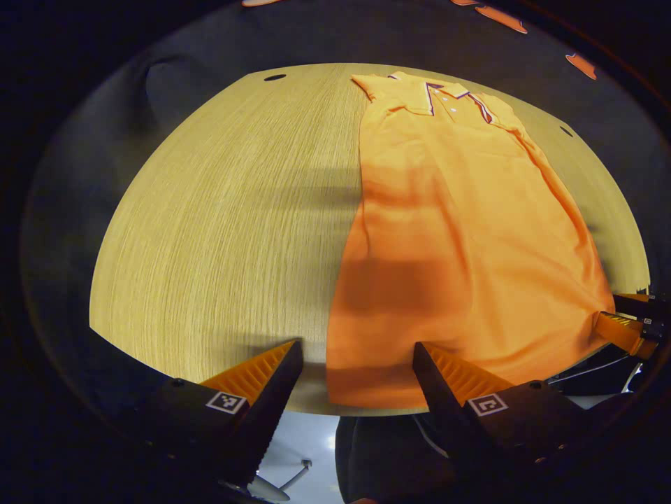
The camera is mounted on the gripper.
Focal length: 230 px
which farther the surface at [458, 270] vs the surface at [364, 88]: surface at [364, 88]
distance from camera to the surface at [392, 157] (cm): 19.4
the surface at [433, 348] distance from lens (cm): 12.0
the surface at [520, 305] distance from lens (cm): 13.1
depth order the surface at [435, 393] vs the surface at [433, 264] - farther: surface at [433, 264]
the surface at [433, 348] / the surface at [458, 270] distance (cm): 6.7
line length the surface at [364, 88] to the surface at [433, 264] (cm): 34.5
